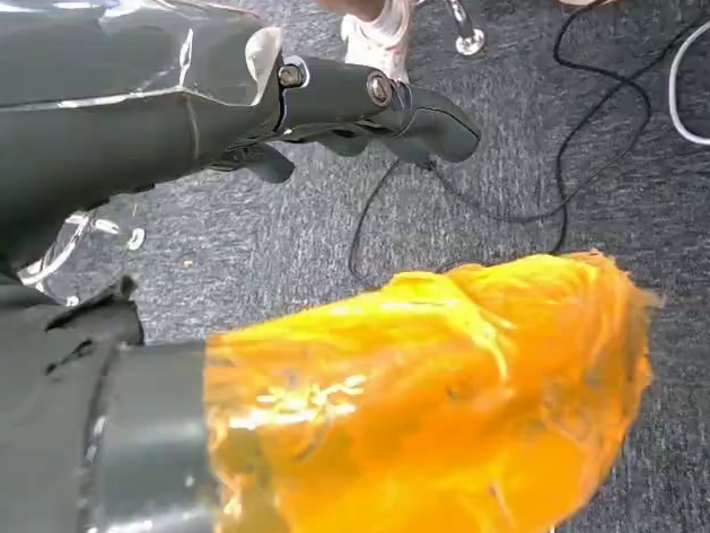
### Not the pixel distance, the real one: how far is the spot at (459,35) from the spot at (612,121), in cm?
approximately 28.2 centimetres

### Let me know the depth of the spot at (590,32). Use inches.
approximately 27.3 inches

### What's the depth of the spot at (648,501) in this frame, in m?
approximately 0.486 metres

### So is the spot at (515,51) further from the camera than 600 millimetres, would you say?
yes

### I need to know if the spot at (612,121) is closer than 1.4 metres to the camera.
yes

